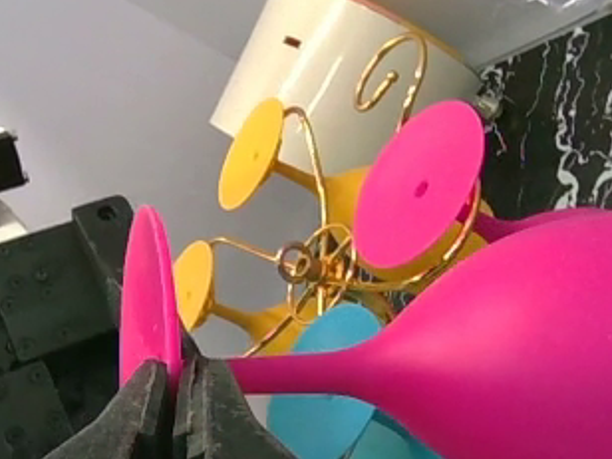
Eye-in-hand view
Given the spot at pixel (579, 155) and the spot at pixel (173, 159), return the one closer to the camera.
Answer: the spot at pixel (579, 155)
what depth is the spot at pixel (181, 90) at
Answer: 101.4 cm
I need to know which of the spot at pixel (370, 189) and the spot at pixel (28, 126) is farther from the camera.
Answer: the spot at pixel (28, 126)
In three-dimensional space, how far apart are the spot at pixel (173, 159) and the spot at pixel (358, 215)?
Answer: 67.2 cm
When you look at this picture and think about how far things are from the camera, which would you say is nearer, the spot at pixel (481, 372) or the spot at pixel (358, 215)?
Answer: the spot at pixel (481, 372)
